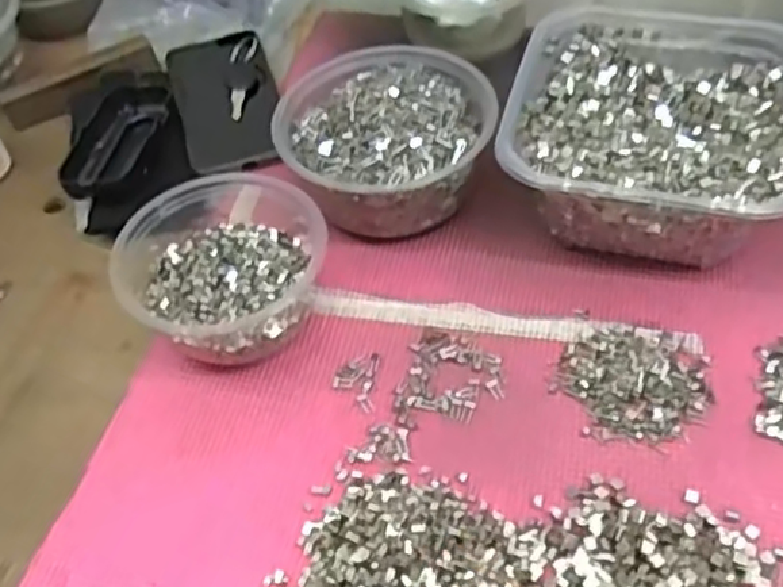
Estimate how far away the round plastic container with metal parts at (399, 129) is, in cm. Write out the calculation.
Opposite edges: (271, 124), (497, 124)
Physical size ≈ 14.6 cm
Apparent size = 497 - 271 = 226 px
Focal length ≈ 840 px
Distance from the camera = focal length * physical size / apparent size = 840 * 14.6 / 226 = 54.3 cm
